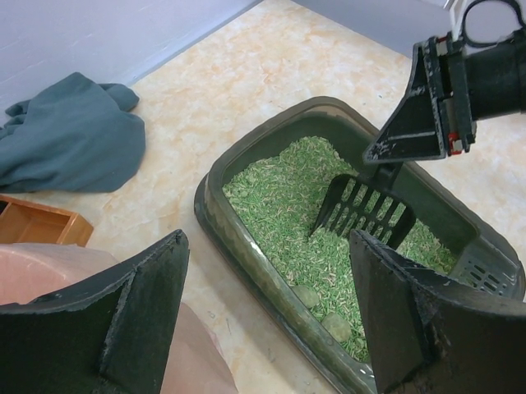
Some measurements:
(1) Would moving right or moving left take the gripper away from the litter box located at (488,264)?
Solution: left
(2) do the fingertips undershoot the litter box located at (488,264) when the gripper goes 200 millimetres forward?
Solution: no
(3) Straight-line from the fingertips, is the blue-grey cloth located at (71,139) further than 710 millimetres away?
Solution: no
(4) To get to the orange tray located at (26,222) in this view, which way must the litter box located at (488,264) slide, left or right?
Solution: left
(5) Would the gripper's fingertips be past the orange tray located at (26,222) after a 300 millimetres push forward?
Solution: yes
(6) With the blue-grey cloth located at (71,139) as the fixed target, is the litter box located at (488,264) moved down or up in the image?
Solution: up
